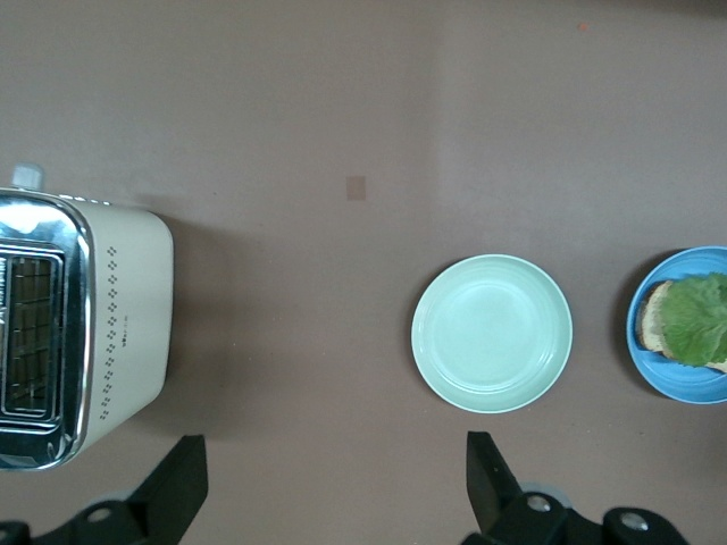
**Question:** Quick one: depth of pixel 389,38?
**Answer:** 535 mm

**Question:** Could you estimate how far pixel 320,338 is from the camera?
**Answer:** 562 mm

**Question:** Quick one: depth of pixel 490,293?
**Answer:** 551 mm

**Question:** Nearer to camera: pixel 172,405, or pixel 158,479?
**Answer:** pixel 158,479

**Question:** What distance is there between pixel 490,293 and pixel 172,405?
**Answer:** 432 mm

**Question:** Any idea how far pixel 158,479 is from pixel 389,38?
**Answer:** 549 mm

